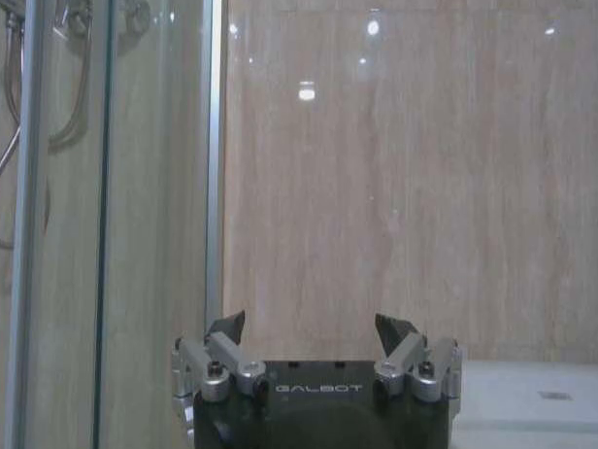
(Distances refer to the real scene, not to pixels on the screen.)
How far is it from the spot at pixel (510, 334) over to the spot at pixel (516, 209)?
20.6 cm
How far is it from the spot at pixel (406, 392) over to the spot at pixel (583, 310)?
78.4 cm
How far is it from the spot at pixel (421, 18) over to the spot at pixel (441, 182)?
31.9 cm
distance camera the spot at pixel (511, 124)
72.0 cm
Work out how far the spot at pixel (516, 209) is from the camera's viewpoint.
68.6 cm
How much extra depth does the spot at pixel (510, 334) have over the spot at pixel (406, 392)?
54.5 cm
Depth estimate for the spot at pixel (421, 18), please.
78.1 cm
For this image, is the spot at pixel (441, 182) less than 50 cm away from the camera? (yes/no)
no
